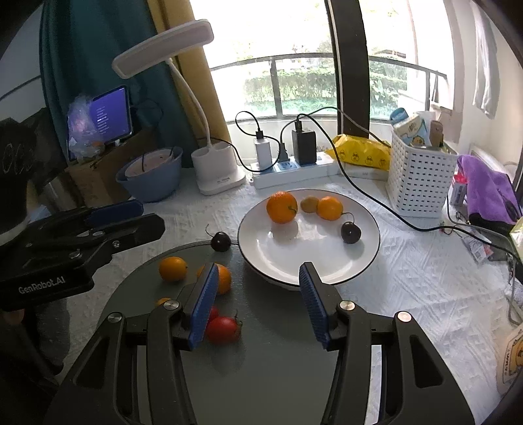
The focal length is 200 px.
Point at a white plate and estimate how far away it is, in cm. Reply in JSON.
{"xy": [327, 262], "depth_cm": 22.2}
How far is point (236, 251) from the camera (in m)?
0.268
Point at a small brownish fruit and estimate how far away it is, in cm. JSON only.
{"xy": [309, 204], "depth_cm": 29.0}
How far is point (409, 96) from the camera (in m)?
1.225
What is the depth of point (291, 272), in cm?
22.0
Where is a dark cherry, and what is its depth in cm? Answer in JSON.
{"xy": [350, 232], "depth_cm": 22.7}
